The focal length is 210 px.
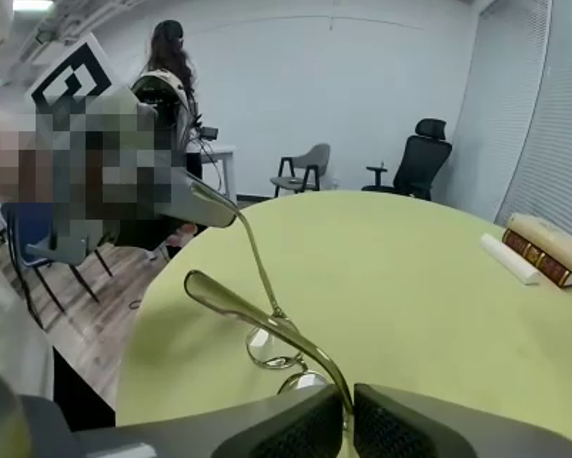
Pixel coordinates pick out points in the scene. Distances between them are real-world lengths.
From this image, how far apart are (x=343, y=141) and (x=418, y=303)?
2303 millimetres

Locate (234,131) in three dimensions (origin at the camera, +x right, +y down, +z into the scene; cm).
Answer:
(-63.6, -115.2, 262.7)

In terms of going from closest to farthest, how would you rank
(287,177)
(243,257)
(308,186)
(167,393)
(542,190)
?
(167,393) < (243,257) < (542,190) < (308,186) < (287,177)

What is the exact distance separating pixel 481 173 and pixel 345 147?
140.3 cm

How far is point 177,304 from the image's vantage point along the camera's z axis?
256 mm

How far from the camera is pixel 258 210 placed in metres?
0.537

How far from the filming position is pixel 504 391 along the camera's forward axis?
3.92 inches

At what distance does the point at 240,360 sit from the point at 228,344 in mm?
23

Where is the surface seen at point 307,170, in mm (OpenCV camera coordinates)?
(174, -517, 1922)

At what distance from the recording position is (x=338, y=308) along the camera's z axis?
23.4cm

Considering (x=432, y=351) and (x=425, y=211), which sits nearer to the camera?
(x=432, y=351)

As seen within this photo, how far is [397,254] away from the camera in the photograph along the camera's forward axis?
34.3 centimetres

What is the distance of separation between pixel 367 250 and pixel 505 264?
31.8 centimetres

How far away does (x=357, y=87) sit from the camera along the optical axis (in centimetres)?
200.0

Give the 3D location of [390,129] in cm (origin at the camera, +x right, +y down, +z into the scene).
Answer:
(99.5, -107.1, 199.9)

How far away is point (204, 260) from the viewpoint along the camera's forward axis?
0.344m

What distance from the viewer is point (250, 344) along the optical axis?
198mm

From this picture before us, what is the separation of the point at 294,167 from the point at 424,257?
2076 mm

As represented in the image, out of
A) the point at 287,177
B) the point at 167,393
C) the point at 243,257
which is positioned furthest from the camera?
the point at 287,177

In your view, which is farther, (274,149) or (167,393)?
(274,149)

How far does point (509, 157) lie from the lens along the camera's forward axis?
0.806 m

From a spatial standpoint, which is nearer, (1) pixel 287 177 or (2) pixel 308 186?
(2) pixel 308 186

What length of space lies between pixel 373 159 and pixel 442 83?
1057 mm
